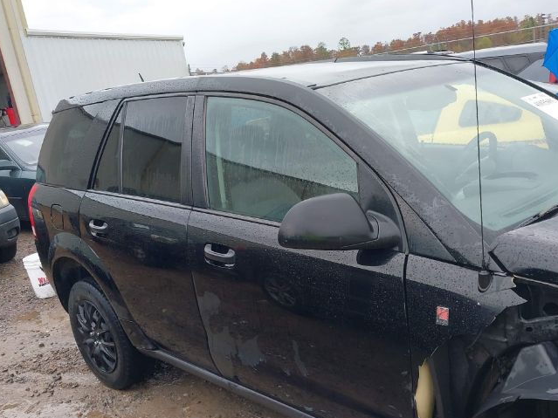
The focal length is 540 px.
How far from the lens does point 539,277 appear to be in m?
1.53

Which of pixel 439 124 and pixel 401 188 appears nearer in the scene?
pixel 401 188

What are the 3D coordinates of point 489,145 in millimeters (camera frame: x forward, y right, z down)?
(2205, 859, -260)

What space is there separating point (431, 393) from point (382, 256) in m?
0.49

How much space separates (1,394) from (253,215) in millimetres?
2566

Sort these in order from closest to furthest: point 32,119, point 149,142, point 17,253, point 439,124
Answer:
1. point 439,124
2. point 149,142
3. point 17,253
4. point 32,119

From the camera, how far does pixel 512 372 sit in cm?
158

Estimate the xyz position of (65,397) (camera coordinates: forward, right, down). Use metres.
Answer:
(3.51, -1.38, 1.22)

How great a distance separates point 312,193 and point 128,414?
6.45 feet

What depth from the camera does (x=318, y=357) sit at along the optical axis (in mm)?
2083

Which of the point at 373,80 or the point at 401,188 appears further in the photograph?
the point at 373,80

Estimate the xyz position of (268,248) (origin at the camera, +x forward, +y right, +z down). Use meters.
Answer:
(2.17, -0.04, 0.16)

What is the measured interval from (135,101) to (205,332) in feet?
4.24

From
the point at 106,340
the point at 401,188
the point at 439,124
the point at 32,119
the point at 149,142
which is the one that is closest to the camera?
the point at 401,188

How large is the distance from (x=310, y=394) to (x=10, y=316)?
395cm

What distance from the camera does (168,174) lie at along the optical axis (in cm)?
268

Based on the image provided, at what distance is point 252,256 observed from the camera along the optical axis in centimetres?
222

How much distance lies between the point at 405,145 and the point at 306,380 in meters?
1.01

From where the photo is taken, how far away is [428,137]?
2119mm

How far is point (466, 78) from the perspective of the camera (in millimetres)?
2601

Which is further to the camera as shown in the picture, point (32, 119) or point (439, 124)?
point (32, 119)

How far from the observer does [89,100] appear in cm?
334

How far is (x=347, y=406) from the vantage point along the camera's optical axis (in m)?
2.06
